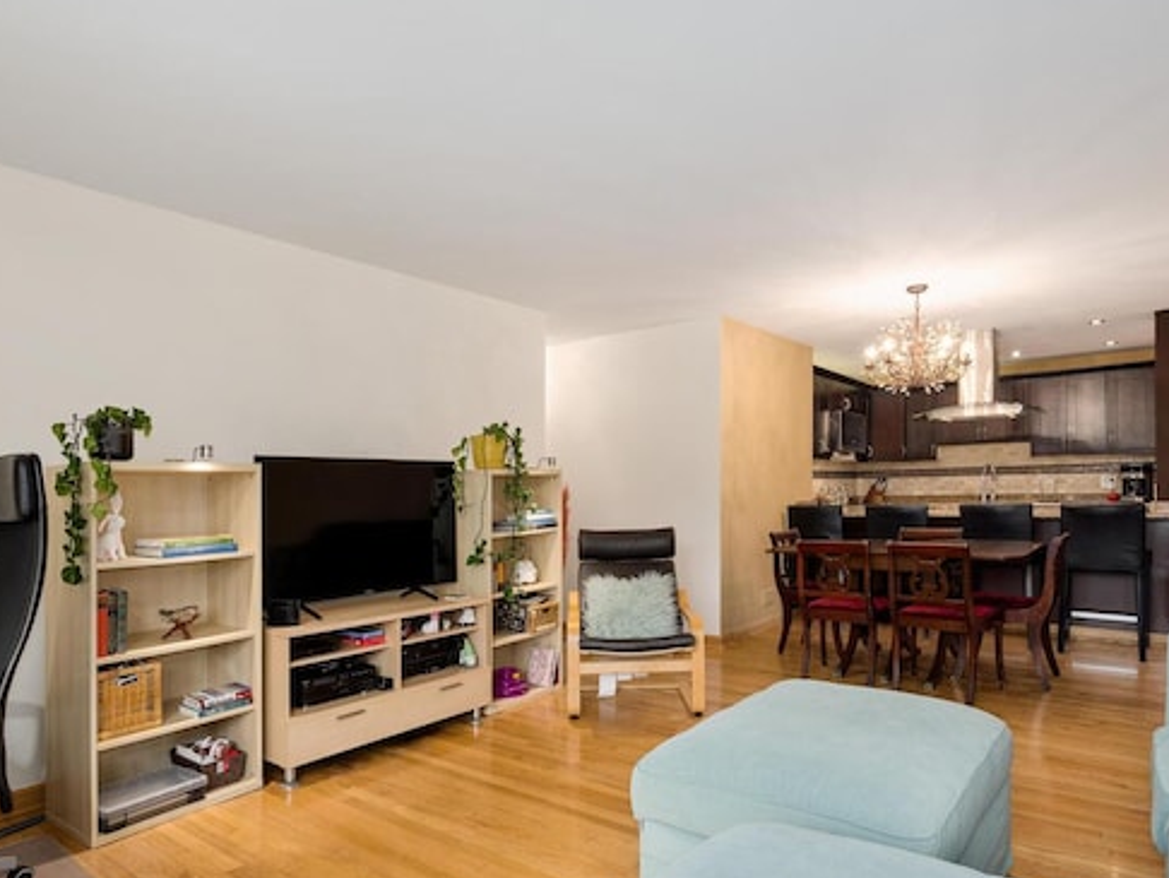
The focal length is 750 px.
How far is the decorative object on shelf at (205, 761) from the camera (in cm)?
308.3
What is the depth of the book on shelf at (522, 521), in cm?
444.5
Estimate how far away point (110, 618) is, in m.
2.766
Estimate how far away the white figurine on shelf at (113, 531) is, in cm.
280.5
